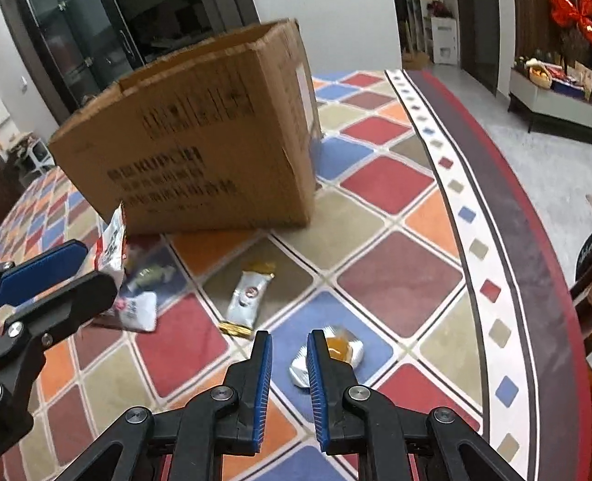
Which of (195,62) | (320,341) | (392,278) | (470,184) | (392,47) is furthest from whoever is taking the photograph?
(392,47)

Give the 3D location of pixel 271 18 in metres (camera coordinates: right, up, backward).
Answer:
(-0.098, 0.987, -0.973)

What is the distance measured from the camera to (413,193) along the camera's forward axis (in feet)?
0.781

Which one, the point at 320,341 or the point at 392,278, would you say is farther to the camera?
the point at 392,278

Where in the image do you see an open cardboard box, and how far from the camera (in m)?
(211, 147), 0.181 m

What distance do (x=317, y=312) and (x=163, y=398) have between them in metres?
0.128

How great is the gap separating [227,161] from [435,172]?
0.639 ft

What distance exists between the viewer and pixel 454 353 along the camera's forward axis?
0.145 m

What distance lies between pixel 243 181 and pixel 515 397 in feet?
0.779

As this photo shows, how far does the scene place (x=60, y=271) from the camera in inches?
4.21

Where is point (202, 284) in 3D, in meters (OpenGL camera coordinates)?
(-0.077, -0.036, -0.223)

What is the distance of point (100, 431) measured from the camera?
14.8cm

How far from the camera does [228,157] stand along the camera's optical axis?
18.6cm

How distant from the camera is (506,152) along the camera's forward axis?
1329mm

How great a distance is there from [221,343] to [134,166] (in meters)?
0.156

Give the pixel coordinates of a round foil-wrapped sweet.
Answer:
(334, 355)

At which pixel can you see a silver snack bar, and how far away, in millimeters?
[247,299], 193 millimeters

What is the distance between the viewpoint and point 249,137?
0.172 m

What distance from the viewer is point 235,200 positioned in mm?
221

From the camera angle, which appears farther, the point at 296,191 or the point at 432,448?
the point at 296,191
